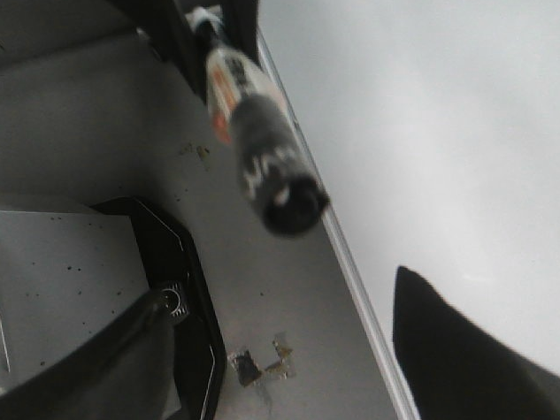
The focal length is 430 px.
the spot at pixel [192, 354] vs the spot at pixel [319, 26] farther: the spot at pixel [192, 354]
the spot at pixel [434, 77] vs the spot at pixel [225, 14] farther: the spot at pixel [434, 77]
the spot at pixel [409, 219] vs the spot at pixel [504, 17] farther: the spot at pixel [409, 219]
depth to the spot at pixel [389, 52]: 32 centimetres
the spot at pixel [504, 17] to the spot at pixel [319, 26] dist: 14 centimetres
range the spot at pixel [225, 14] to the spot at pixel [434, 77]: 20 centimetres
